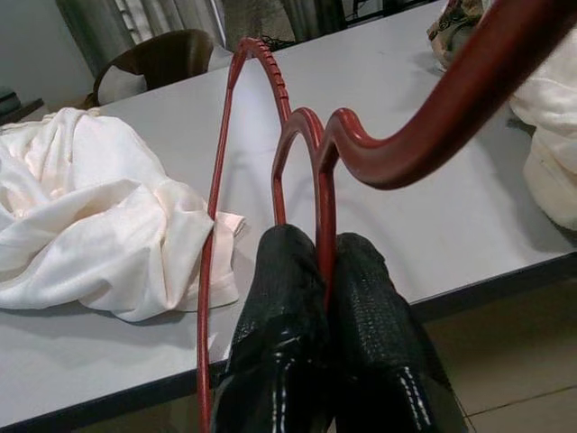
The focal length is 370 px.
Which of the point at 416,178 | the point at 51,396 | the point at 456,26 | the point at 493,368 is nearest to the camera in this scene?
the point at 416,178

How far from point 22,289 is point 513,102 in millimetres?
327

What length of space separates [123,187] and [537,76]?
0.911 ft

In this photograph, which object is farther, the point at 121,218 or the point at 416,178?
the point at 121,218

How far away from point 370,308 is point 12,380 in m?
0.212

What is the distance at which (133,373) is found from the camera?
0.173 m

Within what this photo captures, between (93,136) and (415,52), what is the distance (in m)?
0.412

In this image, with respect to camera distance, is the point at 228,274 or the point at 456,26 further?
the point at 456,26

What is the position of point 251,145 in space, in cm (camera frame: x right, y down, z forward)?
(-3.8, -6.5, 36.5)

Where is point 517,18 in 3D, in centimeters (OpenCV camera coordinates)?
(2.6, -2.2, 4.2)

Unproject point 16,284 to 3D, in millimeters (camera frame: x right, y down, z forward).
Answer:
(-173, 47, 230)

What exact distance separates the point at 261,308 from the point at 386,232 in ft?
0.539

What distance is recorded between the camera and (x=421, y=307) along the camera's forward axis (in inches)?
6.91

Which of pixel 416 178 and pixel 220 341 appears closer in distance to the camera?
pixel 416 178

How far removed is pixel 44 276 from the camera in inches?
7.92

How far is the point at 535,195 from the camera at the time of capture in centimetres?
20.0

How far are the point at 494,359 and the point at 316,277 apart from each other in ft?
3.221

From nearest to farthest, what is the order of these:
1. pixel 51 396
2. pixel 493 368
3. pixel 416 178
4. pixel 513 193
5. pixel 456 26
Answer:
pixel 416 178 → pixel 51 396 → pixel 513 193 → pixel 456 26 → pixel 493 368

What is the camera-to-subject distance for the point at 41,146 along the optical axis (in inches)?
14.67

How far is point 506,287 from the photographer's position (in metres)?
0.179

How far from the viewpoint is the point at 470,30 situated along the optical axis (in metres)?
0.362

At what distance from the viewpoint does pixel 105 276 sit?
0.594 ft

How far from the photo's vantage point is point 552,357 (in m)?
0.832
